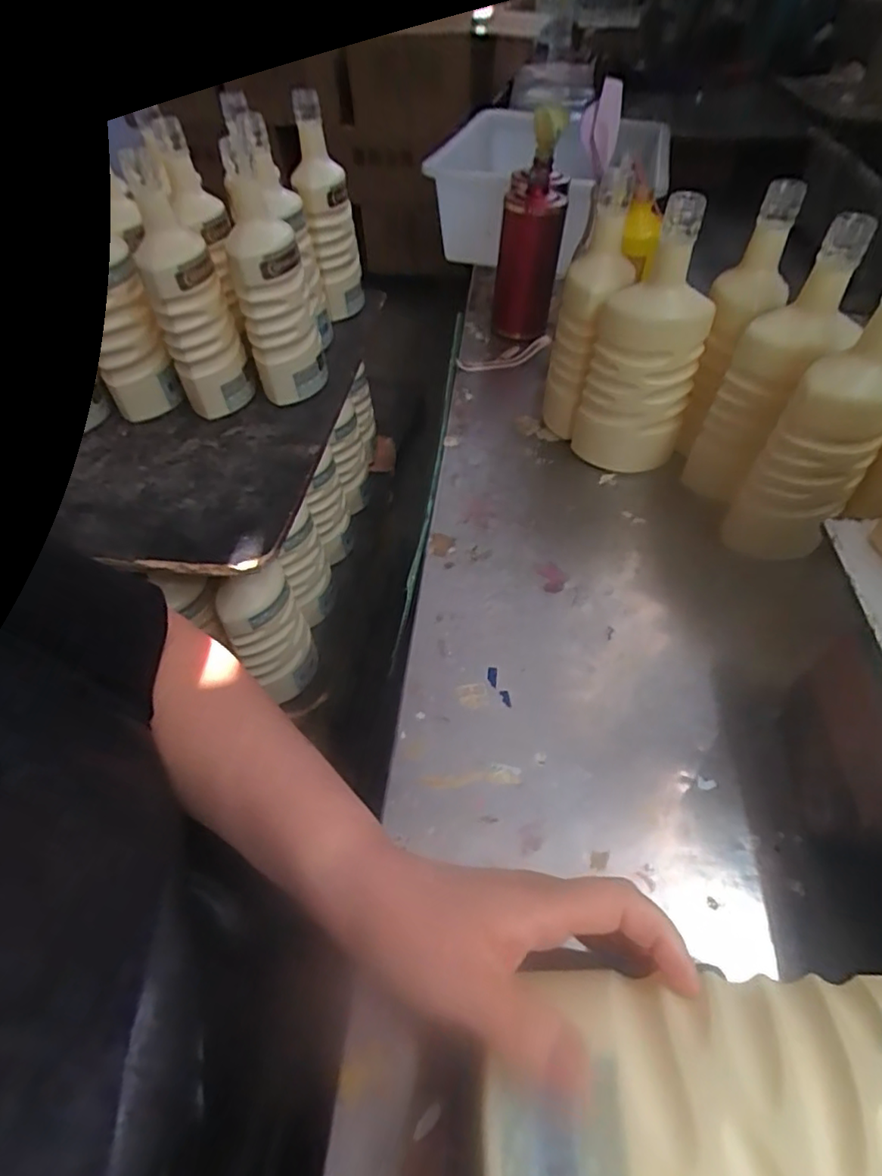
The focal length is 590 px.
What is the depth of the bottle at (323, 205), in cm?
72.4
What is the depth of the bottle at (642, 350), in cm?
60.4
